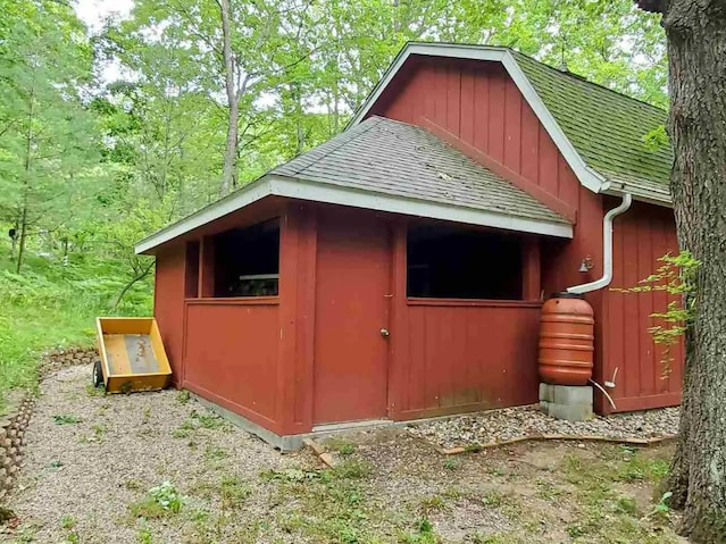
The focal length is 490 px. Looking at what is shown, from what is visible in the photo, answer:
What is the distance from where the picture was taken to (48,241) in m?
15.7

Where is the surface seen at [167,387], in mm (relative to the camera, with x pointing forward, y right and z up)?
(7106, -2844, -1686)

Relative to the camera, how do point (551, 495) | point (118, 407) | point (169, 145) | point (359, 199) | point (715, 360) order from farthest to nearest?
point (169, 145) > point (118, 407) > point (359, 199) > point (551, 495) > point (715, 360)

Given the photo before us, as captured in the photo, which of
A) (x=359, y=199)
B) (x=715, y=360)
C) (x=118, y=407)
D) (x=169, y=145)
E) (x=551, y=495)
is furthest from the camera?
(x=169, y=145)

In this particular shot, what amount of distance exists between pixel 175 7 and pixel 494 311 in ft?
39.3

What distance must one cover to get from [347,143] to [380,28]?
464 inches

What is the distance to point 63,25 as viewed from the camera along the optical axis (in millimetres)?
13865

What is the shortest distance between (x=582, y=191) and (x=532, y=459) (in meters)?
3.06

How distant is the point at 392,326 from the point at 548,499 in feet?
6.48

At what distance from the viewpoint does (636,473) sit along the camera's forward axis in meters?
3.62

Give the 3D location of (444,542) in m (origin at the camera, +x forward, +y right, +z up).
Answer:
(2.60, 0.44, -1.44)

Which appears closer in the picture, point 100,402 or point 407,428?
point 407,428

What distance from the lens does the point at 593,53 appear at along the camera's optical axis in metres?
15.8

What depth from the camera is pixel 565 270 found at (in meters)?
5.60

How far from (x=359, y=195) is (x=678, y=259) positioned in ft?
7.72

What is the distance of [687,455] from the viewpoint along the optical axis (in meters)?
2.88

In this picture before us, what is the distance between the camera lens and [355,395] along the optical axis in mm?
4480

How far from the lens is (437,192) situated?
4.84 meters

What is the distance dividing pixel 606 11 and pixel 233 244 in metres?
5.79

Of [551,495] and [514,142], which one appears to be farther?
[514,142]

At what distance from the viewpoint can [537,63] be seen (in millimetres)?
7112

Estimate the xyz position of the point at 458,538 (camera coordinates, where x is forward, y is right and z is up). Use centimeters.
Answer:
(264, 52, -144)

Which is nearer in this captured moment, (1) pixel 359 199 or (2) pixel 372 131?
(1) pixel 359 199
